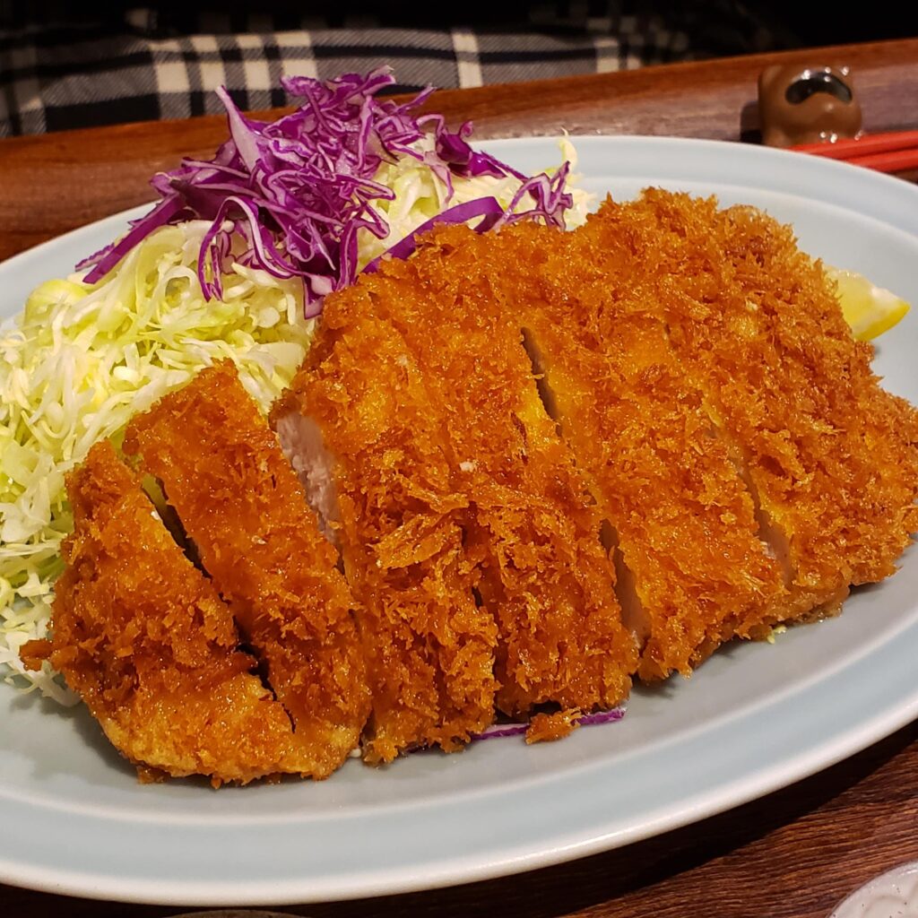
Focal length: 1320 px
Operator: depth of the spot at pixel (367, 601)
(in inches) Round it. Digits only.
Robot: 11
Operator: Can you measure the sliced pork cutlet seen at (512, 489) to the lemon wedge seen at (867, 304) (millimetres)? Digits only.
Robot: 125
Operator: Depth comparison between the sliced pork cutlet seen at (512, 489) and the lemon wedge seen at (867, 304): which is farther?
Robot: lemon wedge
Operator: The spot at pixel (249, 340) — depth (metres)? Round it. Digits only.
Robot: 0.34
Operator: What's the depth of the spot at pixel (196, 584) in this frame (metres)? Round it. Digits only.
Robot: 0.28
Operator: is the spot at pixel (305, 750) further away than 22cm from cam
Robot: Yep
